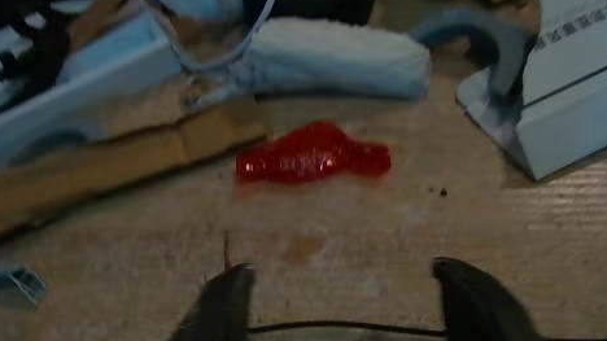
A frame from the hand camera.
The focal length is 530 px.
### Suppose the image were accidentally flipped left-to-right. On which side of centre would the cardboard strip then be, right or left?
right

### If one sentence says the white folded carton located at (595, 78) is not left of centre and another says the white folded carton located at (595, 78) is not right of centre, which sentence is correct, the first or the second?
the first

